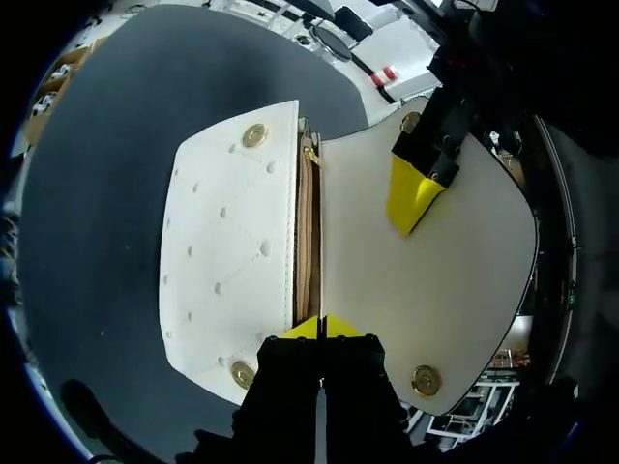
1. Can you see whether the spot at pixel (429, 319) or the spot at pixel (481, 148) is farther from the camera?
spot at pixel (429, 319)
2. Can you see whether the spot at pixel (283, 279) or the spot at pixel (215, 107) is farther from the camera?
spot at pixel (215, 107)
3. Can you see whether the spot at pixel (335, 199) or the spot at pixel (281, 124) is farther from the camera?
spot at pixel (335, 199)
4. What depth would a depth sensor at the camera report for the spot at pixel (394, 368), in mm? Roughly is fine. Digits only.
102
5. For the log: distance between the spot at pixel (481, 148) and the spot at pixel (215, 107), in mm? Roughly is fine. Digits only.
308
